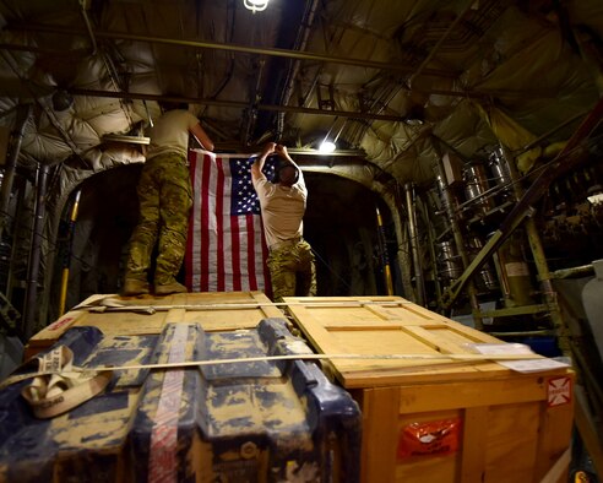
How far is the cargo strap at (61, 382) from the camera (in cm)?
126.4
